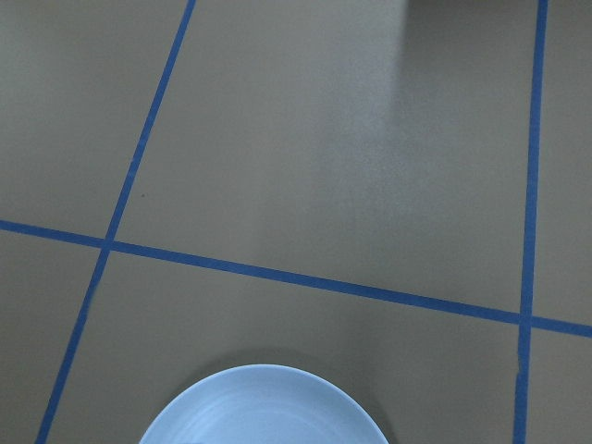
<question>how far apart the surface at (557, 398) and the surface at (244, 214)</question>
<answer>32.2 centimeters</answer>
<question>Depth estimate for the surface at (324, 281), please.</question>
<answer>40.5 centimeters</answer>
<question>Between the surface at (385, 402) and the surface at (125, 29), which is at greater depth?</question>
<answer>The surface at (125, 29)</answer>
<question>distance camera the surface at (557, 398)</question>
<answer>35.7 centimeters</answer>
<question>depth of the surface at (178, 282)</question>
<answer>41.7 centimeters</answer>
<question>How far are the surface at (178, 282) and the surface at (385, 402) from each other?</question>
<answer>22.0 centimeters</answer>
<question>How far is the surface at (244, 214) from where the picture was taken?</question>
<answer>43.2 centimeters</answer>
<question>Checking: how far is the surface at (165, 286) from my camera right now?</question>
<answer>41.8 centimeters</answer>
